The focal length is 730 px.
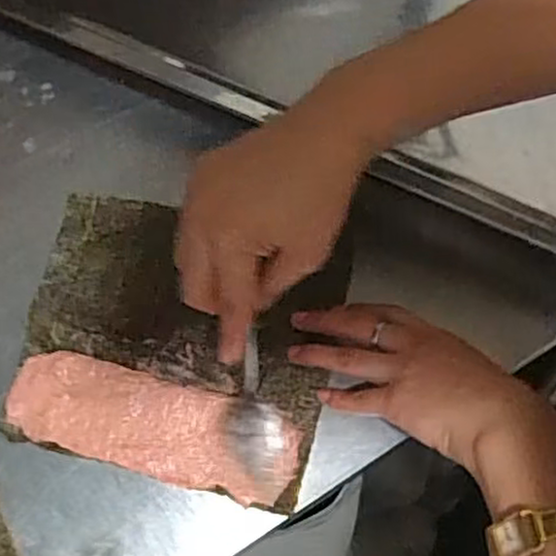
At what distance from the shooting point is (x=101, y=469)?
1.450 feet

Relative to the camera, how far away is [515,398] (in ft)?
1.175

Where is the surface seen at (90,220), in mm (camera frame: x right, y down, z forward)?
(-133, -39, 512)

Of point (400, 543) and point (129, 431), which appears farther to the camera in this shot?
point (400, 543)

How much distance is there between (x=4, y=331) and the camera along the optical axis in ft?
1.585

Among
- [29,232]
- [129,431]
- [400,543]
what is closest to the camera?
[129,431]

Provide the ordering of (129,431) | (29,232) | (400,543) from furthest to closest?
(400,543) > (29,232) > (129,431)

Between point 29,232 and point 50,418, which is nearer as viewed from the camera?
point 50,418

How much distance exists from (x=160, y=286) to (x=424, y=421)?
20.8 cm

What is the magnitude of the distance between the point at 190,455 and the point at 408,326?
15.1 centimetres

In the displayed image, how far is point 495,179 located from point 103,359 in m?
0.294

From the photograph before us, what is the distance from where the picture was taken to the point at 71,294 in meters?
0.489

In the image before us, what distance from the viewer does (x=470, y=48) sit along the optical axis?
1.177ft

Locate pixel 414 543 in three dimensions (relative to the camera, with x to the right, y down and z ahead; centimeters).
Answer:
(21.5, 42.2, 113.3)

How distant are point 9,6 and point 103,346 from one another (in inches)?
10.92

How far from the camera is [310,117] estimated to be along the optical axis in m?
0.372

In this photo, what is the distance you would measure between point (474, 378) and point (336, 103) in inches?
6.08

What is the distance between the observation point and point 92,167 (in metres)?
0.538

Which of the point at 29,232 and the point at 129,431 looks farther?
the point at 29,232

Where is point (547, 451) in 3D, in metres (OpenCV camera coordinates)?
(0.120, 0.079, 0.330)

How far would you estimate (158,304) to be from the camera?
49.3cm

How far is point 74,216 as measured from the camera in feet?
1.690

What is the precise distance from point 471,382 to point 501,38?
0.537 ft
